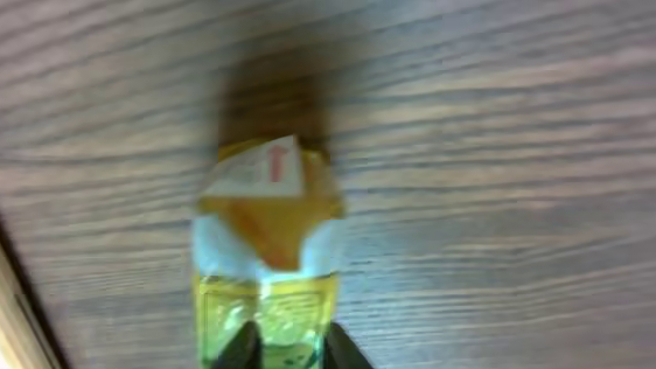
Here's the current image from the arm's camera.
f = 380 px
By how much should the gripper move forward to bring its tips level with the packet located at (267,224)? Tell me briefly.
About 1.0 cm along the axis.
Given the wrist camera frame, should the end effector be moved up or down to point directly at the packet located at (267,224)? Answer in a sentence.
It has to go up to point at the packet located at (267,224).
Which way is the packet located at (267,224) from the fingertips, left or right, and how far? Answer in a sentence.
It comes to 0.5 cm to the left.
